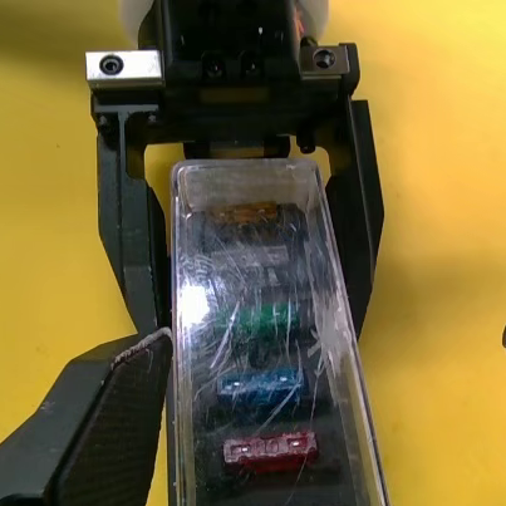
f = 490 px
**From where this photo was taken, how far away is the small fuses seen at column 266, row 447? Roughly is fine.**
11 cm

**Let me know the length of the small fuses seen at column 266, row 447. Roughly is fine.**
2 cm

